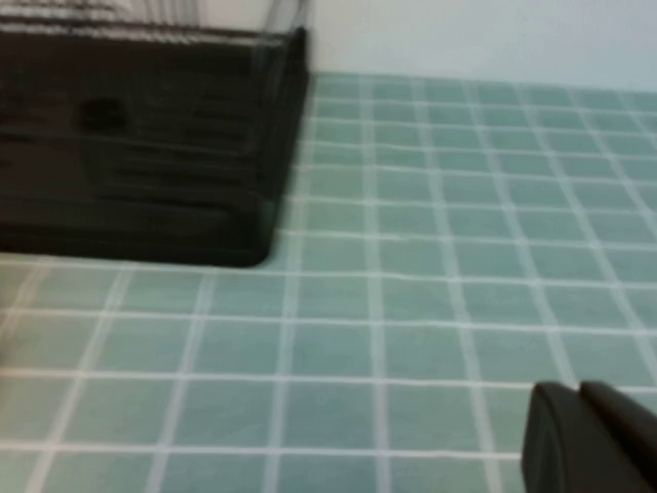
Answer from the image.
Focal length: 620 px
Prompt: Pixel [359, 301] is how far from the camera? (in cm)
Response: 34.0 cm

Prompt: Guess how far pixel [515, 317] is from the lens. (in cm)
Response: 33.9 cm

Prompt: Find the distance between pixel [348, 415] and the camera. (in cm)
Response: 28.5 cm

Prompt: Depth reading at pixel [60, 282]? (in cm)
Response: 33.9 cm

Prompt: Who's closer to the camera, pixel [457, 254] or pixel [522, 377]?
Response: pixel [522, 377]

